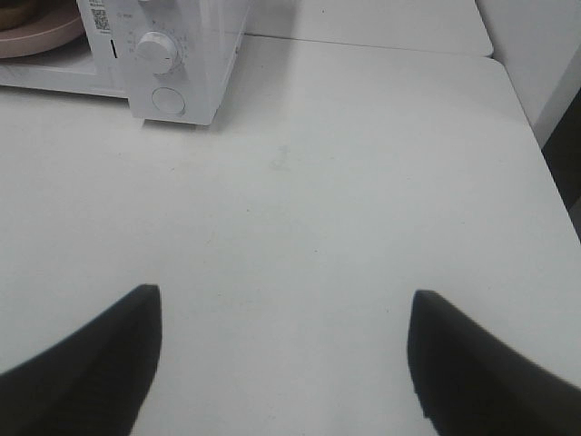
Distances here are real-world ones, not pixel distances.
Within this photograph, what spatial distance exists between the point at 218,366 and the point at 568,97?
493 mm

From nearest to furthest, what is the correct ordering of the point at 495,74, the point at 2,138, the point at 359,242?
the point at 359,242
the point at 2,138
the point at 495,74

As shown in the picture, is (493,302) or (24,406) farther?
(493,302)

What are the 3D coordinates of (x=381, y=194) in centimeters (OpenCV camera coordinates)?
(9.6, -0.7, 48.0)

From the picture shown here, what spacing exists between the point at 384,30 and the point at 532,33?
0.21 metres

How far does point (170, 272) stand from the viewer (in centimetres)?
40.6

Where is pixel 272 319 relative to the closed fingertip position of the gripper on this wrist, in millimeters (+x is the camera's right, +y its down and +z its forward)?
(-15, 67, 259)

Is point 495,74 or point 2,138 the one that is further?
point 495,74

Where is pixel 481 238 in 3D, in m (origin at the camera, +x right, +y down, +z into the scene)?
(0.187, 0.036, 0.446)

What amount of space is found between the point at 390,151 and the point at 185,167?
23.4 centimetres

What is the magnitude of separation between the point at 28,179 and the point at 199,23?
240mm

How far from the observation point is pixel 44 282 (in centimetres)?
39.7

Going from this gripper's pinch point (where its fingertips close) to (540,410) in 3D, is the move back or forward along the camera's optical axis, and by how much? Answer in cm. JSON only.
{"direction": "back", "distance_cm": 4.7}

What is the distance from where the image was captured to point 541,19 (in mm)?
573

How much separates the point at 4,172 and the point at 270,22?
0.44 meters

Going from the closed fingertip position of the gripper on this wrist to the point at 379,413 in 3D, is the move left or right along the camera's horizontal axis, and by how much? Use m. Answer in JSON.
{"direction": "right", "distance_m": 0.064}

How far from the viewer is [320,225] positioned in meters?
0.45

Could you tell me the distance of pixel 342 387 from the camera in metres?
0.34

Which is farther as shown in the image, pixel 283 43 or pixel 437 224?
pixel 283 43

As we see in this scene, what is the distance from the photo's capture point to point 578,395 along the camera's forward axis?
0.261ft

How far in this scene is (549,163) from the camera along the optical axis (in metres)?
0.59

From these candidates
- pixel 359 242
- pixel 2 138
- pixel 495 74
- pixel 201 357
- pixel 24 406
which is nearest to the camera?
pixel 24 406

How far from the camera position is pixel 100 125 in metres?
0.54

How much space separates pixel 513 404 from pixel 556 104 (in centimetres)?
56.6

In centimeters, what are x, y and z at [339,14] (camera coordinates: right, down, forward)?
(7.9, -30.5, 74.3)

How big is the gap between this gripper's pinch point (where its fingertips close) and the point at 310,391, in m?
0.25

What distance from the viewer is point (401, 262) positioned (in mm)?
422
